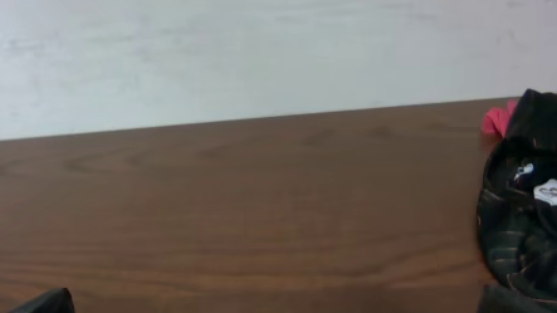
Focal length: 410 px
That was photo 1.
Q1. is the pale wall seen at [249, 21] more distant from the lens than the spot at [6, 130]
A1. No.

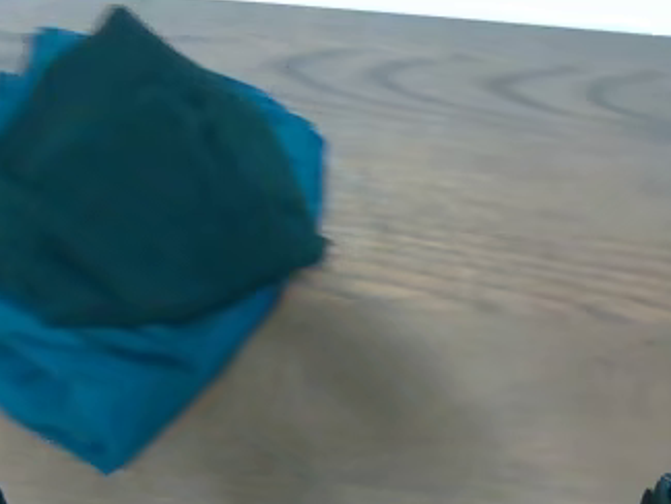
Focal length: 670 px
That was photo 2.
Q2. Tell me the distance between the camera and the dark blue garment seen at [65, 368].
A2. 36.9 centimetres.

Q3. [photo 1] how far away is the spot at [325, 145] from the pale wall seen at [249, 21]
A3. 19.2 centimetres.

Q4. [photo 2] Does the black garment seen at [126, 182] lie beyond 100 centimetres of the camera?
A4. No.

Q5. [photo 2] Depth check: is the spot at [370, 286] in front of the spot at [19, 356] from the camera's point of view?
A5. No.

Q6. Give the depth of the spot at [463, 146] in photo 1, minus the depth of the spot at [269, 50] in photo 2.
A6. -15.5 centimetres.

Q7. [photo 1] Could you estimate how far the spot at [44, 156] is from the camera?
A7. 58.5 centimetres.

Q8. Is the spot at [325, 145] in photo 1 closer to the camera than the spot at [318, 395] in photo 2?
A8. No.

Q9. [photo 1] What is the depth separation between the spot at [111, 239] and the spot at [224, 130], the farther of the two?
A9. 19.6 centimetres.

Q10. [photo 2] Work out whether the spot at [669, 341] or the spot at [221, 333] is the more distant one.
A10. The spot at [669, 341].

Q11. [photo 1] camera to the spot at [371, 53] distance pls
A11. 55.9 centimetres.

